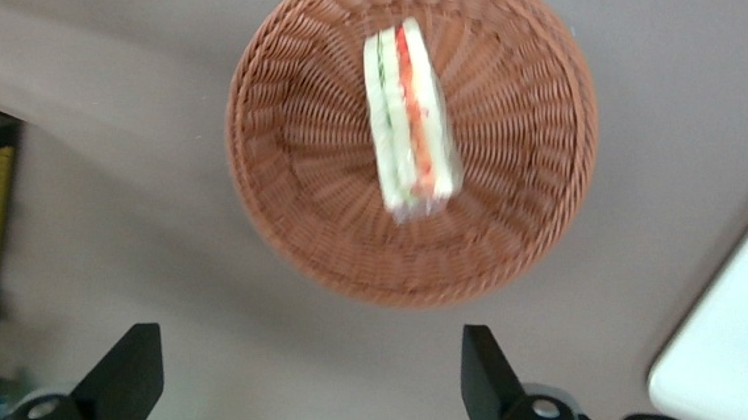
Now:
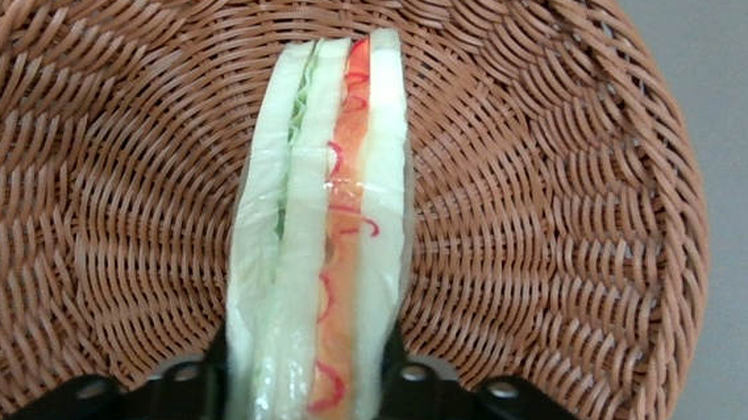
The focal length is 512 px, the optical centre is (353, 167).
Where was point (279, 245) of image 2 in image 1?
[391, 129]
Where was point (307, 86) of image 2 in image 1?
[381, 59]
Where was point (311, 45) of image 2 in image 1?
[376, 36]
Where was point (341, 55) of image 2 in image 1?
[392, 38]
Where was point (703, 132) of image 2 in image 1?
[601, 7]
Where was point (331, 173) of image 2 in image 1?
[403, 96]
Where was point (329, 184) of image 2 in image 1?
[404, 101]
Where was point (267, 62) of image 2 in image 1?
[357, 48]
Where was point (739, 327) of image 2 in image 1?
[653, 107]
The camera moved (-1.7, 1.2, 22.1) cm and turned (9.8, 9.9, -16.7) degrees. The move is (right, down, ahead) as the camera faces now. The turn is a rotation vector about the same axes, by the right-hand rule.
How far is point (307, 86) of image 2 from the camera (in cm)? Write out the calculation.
Match in image 1: (381, 59)
Lens distortion: small
With the camera's turn undone = (381, 59) rotated by (-9.8, -9.9, 16.7) degrees = (310, 147)
Disparity in y = 147 − 86 = 61 px
Pixels from centre = 147 − 167 = -20 px
Depth = (focal length × move down − pixels from centre × move ahead) ÷ disparity = (512 × 1.2 − (-20) × 22.1) ÷ 61 = (614.4 − (-442)) ÷ 61 = 1056.4 ÷ 61 = 17.3 cm
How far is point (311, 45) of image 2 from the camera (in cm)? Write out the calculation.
Match in image 1: (376, 36)
Lens distortion: small
With the camera's turn undone = (376, 36) rotated by (-9.8, -9.9, 16.7) degrees = (312, 124)
Disparity in y = 124 − 45 = 79 px
Pixels from centre = 124 − 167 = -43 px
Depth = (focal length × move down − pixels from centre × move ahead) ÷ disparity = (512 × 1.2 − (-43) × 22.1) ÷ 79 = (614.4 − (-950.3)) ÷ 79 = 1564.7 ÷ 79 = 19.8 cm
